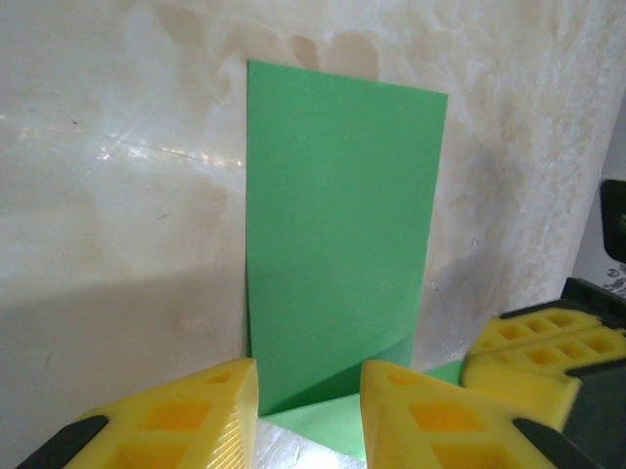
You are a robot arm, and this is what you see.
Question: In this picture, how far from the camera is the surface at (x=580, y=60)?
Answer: 31.3 cm

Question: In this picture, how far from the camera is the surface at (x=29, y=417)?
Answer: 7.6 cm

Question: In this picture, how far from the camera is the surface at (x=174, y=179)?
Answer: 8.6 cm

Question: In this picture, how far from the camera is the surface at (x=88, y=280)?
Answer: 7.8 cm

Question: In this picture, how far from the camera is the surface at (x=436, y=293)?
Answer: 21.1 cm

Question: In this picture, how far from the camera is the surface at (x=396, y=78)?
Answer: 13.7 cm

